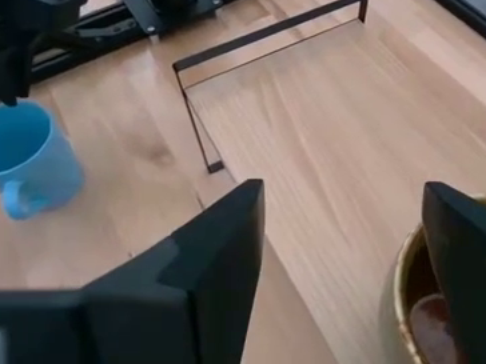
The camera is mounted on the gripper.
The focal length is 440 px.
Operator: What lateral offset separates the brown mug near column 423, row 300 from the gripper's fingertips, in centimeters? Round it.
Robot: 6cm to the right
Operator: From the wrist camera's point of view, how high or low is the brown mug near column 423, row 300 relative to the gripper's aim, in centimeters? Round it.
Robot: 15cm down
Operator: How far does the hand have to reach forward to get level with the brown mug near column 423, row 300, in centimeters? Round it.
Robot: Around 13cm
